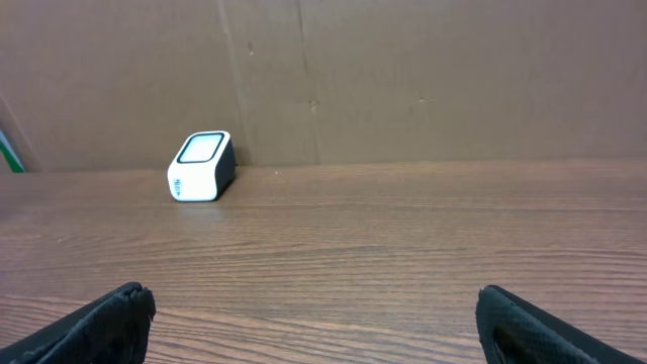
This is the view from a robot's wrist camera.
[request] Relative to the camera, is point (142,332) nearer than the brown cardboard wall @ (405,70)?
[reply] yes
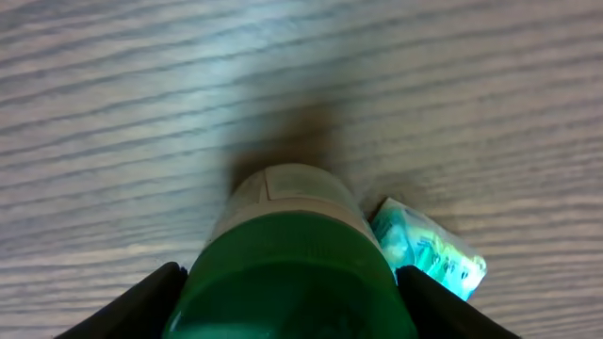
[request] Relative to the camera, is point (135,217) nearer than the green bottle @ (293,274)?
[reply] no
